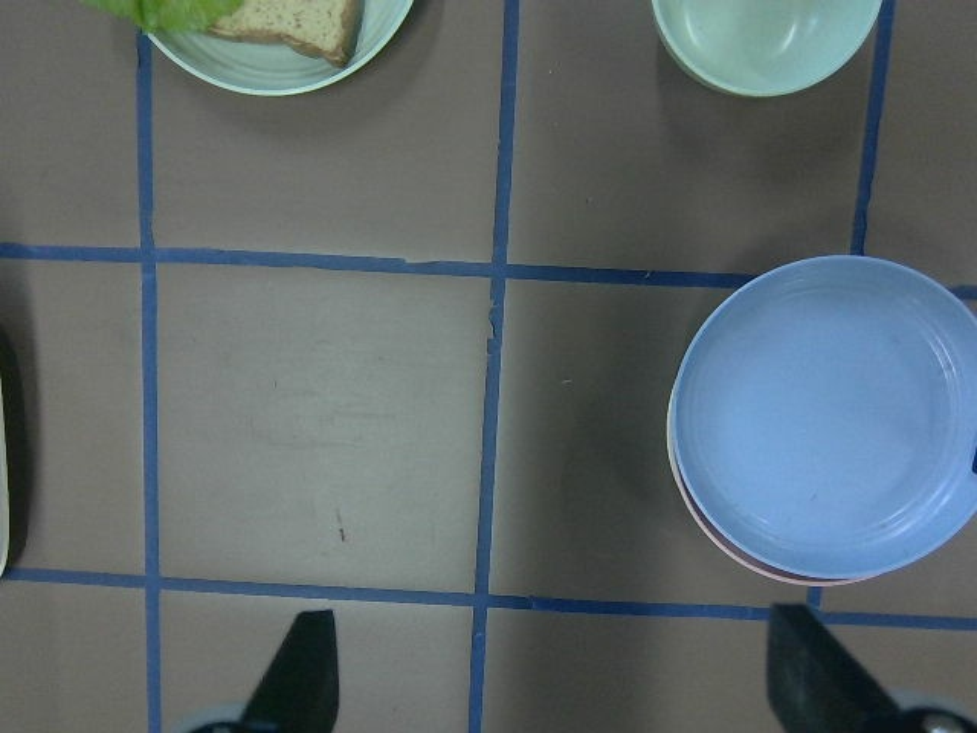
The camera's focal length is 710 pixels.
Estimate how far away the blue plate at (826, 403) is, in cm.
46.9
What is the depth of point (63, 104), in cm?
47.7
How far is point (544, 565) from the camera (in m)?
0.517
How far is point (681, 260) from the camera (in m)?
0.485
